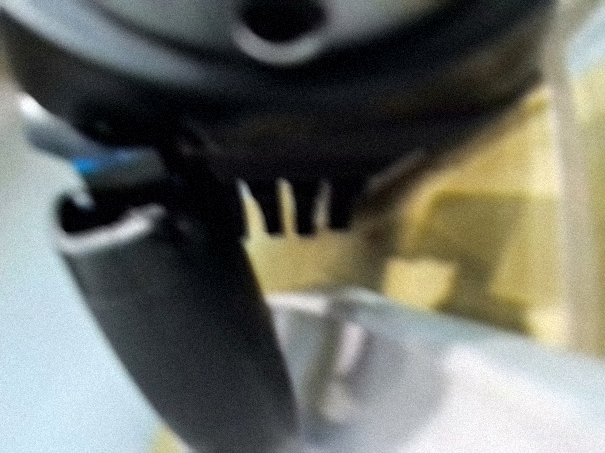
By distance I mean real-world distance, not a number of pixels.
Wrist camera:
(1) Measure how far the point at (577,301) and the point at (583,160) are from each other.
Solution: Approx. 33 millimetres
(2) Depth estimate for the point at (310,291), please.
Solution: Approx. 137 millimetres
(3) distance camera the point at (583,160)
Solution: Approx. 67 millimetres
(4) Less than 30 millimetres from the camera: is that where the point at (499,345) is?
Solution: No
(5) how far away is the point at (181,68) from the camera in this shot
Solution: Approx. 41 millimetres
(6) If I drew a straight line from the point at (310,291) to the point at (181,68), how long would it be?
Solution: Approx. 111 millimetres
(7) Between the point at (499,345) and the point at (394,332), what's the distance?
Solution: Approx. 27 millimetres
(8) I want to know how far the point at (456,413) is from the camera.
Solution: Approx. 69 millimetres
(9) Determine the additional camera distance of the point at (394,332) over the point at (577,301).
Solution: Approx. 26 millimetres
